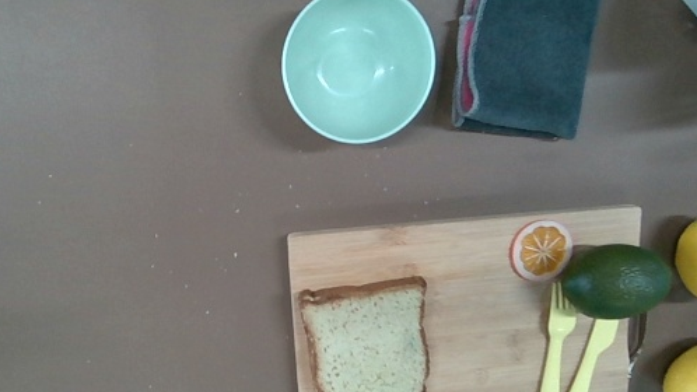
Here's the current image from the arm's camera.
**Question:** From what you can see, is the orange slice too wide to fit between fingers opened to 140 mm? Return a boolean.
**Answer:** false

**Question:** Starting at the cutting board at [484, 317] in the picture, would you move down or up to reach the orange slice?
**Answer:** up

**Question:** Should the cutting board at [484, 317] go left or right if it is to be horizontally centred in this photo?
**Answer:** left

